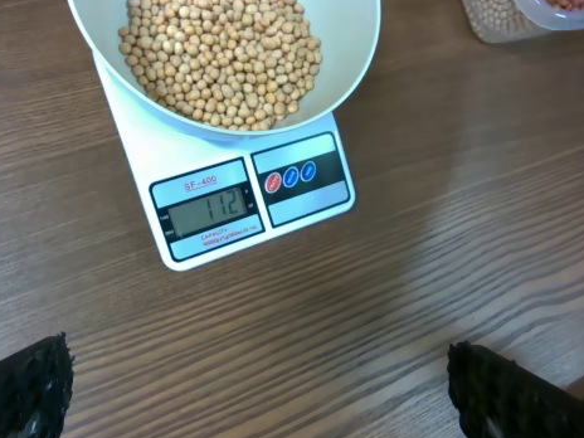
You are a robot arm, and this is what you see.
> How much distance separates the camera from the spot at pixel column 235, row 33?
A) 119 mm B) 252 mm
B
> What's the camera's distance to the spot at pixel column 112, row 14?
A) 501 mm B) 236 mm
B
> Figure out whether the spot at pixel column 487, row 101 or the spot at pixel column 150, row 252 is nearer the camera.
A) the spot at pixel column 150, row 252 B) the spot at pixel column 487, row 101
A
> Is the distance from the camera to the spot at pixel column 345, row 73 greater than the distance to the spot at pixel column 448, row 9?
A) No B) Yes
A
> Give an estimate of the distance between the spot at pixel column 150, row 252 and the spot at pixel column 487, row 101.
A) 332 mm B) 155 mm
A
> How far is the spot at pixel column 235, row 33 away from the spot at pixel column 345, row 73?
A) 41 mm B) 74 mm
B
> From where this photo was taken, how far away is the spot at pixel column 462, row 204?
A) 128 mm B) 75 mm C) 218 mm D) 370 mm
D
